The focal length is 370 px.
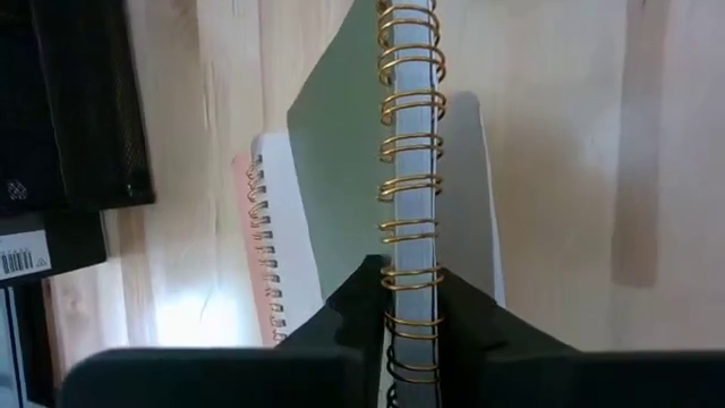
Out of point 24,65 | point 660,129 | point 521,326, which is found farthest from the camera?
point 24,65

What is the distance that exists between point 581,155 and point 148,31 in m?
0.27

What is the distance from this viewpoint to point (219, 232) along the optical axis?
244mm

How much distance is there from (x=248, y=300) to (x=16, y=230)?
157mm

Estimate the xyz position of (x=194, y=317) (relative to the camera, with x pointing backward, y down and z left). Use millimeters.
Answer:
(-262, 79, 123)

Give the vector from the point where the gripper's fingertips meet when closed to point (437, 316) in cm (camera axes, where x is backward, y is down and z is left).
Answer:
(3.2, 0.4, -0.5)

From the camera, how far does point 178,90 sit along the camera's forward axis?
9.45 inches

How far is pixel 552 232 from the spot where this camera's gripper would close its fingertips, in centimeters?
10.1

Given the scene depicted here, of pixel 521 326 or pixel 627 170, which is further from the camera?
pixel 627 170

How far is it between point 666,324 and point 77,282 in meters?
0.40

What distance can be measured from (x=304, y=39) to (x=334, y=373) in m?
0.20

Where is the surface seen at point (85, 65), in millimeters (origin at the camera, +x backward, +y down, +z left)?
(-239, -95, 185)

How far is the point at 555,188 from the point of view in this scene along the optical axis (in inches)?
6.68

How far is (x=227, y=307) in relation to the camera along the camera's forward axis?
9.85 inches

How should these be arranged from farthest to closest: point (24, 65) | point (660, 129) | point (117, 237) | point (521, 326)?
point (117, 237) > point (24, 65) > point (660, 129) > point (521, 326)

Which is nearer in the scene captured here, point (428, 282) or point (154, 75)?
point (428, 282)

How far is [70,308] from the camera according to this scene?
31.2 centimetres

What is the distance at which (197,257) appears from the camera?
25.4cm

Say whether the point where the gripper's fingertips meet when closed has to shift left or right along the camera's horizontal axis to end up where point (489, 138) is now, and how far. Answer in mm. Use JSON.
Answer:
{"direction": "right", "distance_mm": 50}

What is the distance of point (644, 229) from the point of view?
160mm

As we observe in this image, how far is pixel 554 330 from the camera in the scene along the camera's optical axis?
0.18 m

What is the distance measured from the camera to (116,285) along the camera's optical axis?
0.29 metres

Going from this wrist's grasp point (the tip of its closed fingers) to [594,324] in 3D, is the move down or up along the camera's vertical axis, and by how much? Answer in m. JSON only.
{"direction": "down", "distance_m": 0.036}

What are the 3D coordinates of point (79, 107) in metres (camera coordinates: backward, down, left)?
(-0.238, -0.067, 0.188)

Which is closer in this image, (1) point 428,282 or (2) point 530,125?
(1) point 428,282
